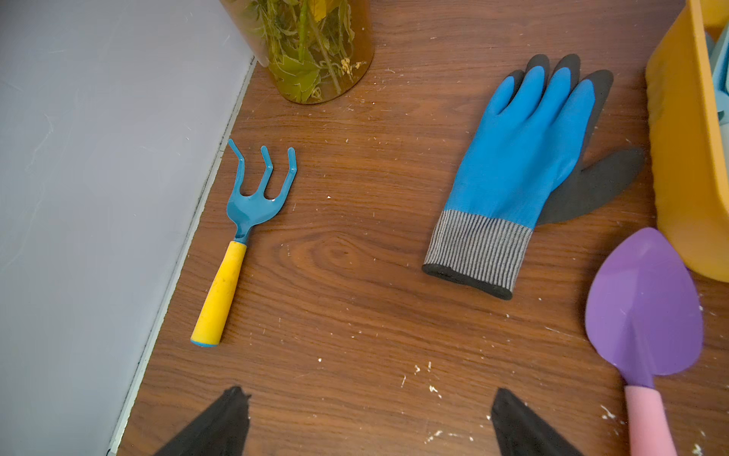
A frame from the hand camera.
How far is the loose shovel at pixel (643, 308) from the end of the gripper fingers?
Answer: It measures 236mm.
